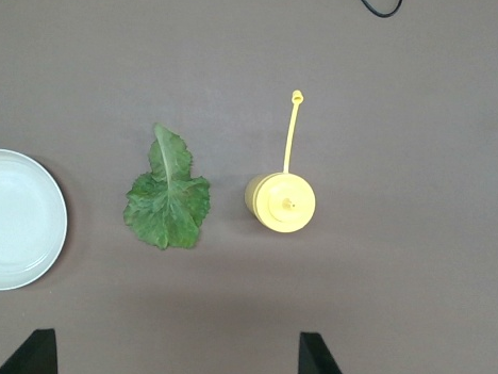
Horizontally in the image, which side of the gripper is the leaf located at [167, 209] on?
left
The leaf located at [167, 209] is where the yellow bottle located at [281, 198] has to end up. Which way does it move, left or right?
left
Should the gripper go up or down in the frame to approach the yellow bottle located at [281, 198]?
up
